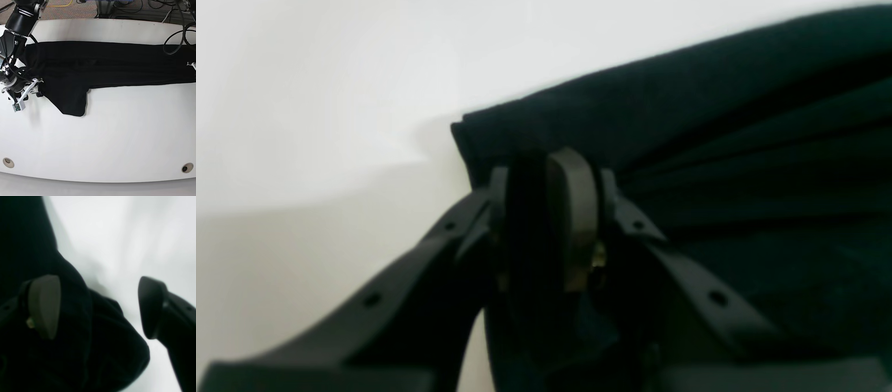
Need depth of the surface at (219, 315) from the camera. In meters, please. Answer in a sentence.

From the lens, the surface at (219, 315) is about 0.164 m away.

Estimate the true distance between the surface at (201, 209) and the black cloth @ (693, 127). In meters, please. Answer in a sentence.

Measured point to point, the surface at (201, 209) and the black cloth @ (693, 127) are 0.232 m apart.

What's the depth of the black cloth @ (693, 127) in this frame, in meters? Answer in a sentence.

The image puts the black cloth @ (693, 127) at a depth of 0.130 m.

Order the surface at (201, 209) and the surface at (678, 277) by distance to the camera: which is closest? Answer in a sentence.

Between the surface at (201, 209) and the surface at (678, 277), the one more in the foreground is the surface at (678, 277).

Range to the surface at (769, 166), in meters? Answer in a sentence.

In camera coordinates, the surface at (769, 166) has a depth of 0.131 m.

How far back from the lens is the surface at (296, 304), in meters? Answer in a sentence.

Relative to the camera, the surface at (296, 304) sits at a depth of 0.160 m.

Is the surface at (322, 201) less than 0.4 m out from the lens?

Yes.

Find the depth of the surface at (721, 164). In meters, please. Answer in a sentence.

The camera sees the surface at (721, 164) at a depth of 0.131 m.

